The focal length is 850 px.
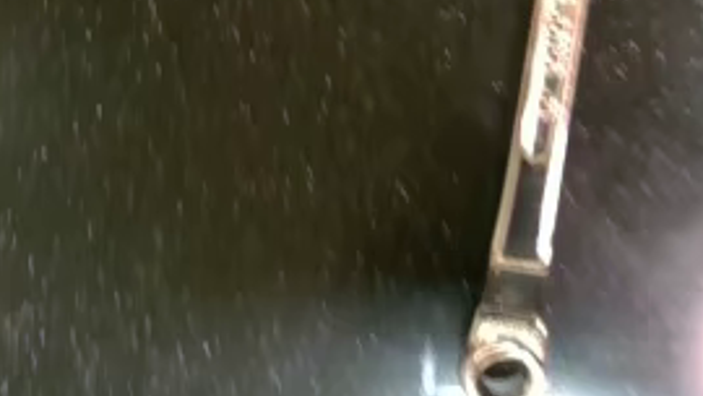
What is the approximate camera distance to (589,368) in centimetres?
19.2

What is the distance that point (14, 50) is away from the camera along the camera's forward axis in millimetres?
213

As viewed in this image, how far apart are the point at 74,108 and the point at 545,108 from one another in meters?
0.110

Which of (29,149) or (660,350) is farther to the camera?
(29,149)

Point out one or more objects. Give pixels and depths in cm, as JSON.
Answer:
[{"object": "wrench", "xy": [550, 74], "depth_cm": 18.6}]

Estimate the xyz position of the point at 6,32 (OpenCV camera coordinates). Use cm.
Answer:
(-7.9, -3.9, 21.3)

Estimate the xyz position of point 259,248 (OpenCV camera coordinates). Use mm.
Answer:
(-20, 12, 205)

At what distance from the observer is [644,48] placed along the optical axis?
0.613 ft

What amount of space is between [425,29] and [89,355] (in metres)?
0.110

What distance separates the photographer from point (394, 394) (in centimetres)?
20.1

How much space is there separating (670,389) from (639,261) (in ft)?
0.102

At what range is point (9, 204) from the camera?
0.215 m

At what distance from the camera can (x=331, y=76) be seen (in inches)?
7.87

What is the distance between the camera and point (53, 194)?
8.39 inches

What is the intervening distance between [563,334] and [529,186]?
36 millimetres

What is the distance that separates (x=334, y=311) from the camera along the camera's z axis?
202 millimetres

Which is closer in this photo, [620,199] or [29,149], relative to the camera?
[620,199]
